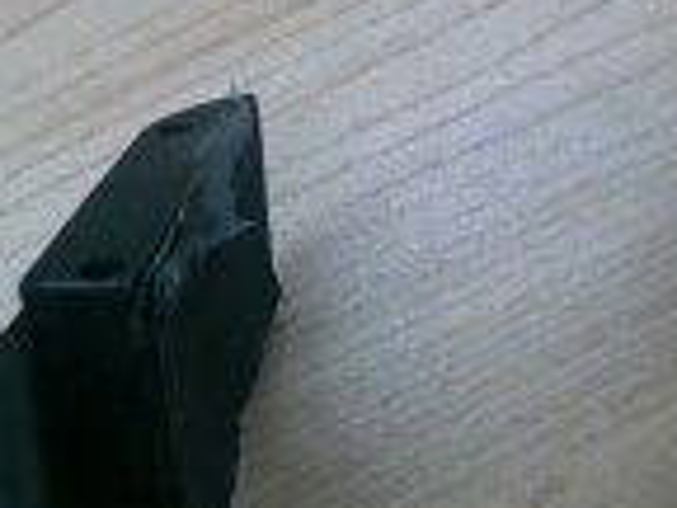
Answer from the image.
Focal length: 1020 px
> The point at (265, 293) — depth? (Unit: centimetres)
10.4 centimetres
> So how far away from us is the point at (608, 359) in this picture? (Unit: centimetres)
10.3 centimetres
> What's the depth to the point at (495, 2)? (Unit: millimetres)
123 millimetres
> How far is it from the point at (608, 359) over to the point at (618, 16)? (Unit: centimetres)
4.4 centimetres
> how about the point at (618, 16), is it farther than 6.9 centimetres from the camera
yes
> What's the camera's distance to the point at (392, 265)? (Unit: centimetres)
11.0 centimetres
